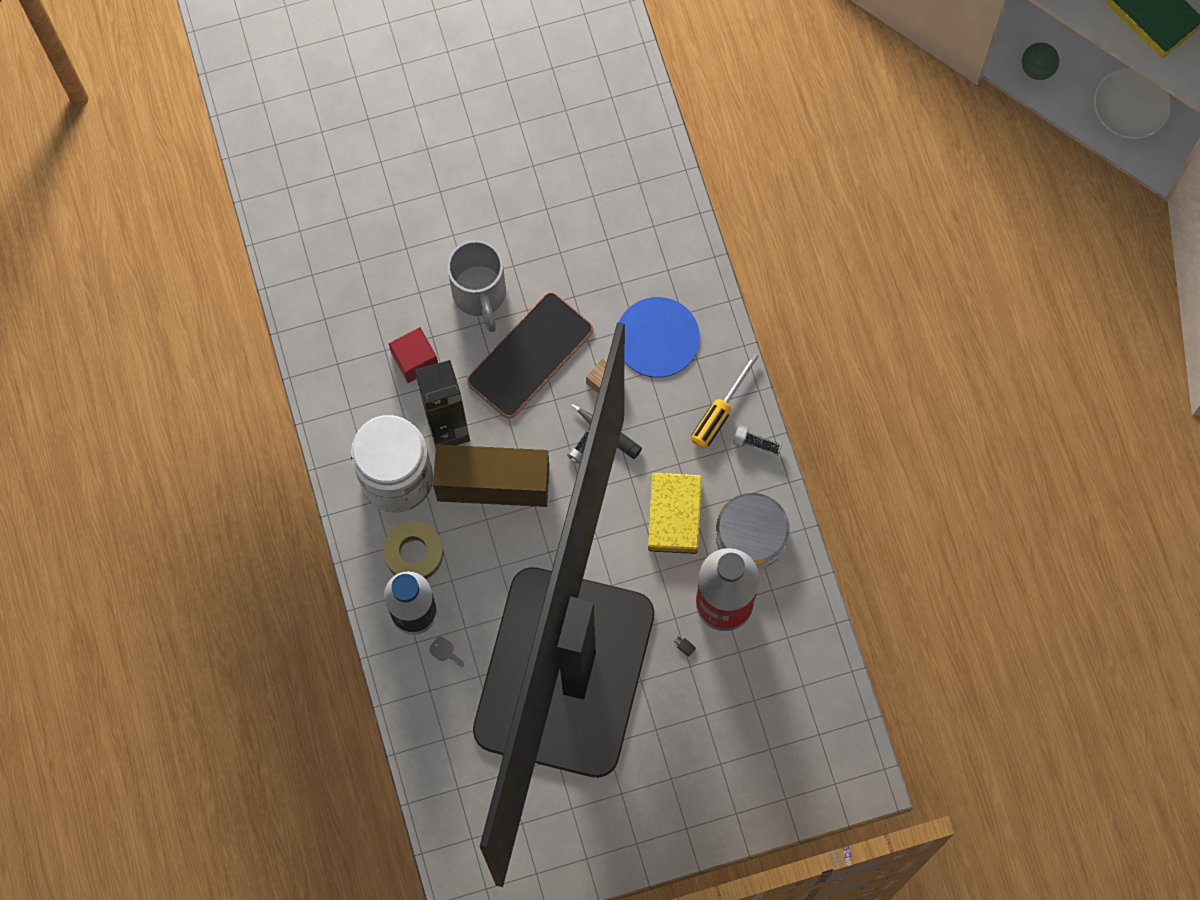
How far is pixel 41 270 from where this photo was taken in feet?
12.374

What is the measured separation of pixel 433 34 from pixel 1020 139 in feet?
3.598

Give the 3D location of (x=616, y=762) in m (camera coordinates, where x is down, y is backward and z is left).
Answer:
(0.353, -2.856, -0.019)

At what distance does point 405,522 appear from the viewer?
2925 millimetres

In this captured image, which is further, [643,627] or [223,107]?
[223,107]

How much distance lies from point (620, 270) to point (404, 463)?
389mm

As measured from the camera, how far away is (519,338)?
9.835ft

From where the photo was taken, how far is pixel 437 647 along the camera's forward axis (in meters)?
2.900

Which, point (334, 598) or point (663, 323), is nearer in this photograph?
point (663, 323)

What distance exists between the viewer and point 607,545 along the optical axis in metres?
2.935

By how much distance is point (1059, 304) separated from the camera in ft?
12.287

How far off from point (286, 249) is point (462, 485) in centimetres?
39.1

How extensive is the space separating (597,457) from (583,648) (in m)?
0.215

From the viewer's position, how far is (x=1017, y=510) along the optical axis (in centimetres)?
365.8

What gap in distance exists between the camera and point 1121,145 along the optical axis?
12.477 feet

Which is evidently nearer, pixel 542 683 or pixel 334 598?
pixel 542 683

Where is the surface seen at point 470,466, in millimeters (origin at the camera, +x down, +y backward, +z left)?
(19, -2888, 148)

